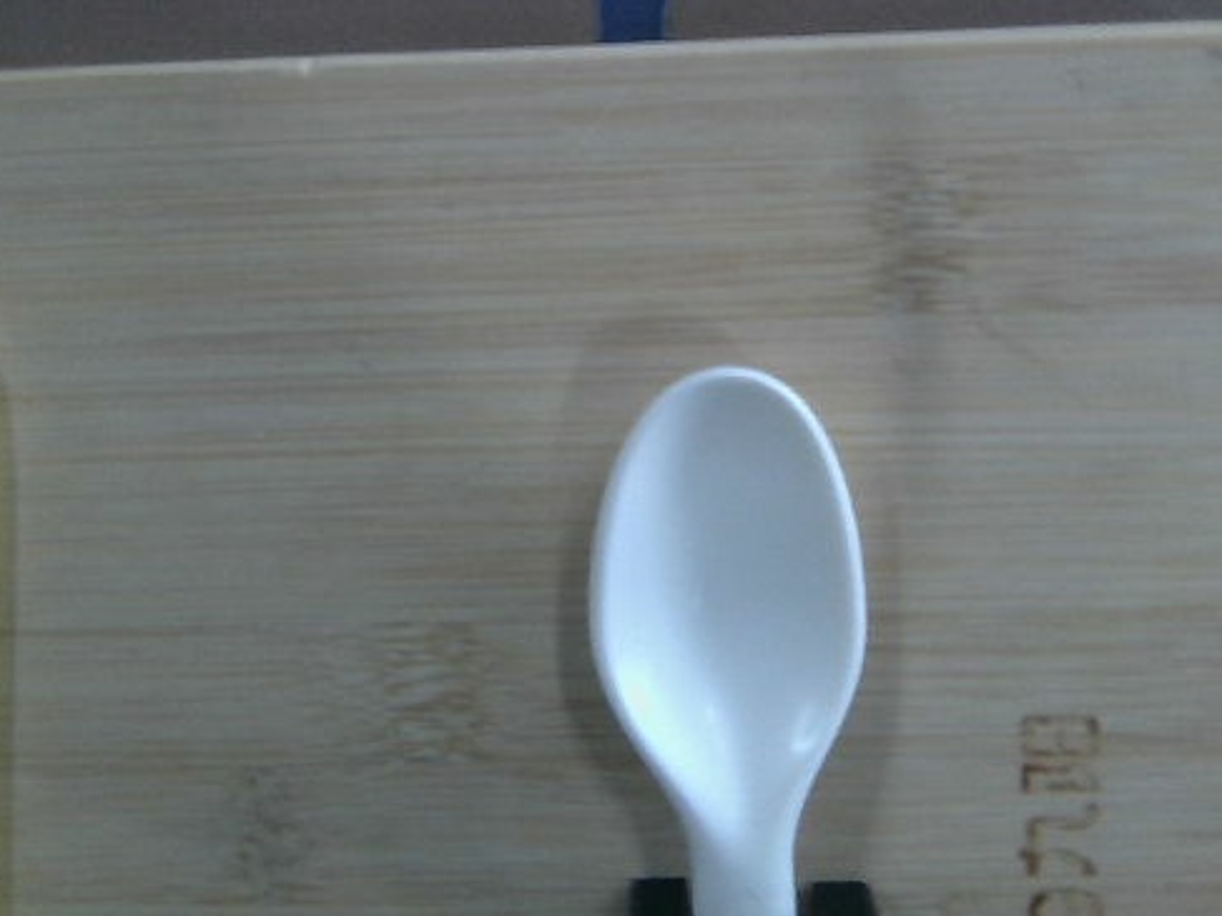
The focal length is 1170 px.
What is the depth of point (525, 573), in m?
0.152
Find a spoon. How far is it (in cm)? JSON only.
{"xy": [728, 583], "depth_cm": 14.4}
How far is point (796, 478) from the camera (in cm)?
14.4
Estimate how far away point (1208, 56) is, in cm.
14.3
